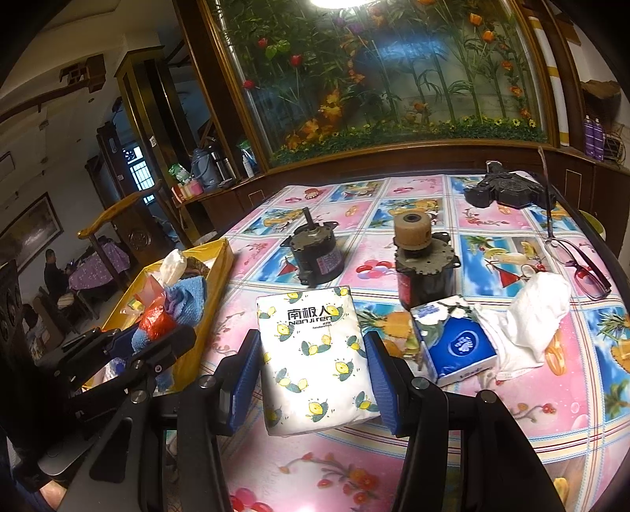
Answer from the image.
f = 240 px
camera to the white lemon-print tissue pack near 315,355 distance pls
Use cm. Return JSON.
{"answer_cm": 10.8}
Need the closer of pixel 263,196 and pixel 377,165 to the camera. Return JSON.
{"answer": "pixel 377,165"}
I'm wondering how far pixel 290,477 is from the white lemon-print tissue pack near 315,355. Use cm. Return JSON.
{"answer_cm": 11.5}
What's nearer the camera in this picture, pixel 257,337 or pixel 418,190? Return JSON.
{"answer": "pixel 257,337"}
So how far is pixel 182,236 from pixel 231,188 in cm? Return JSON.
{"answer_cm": 68.7}
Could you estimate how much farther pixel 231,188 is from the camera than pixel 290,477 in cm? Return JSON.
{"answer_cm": 141.8}
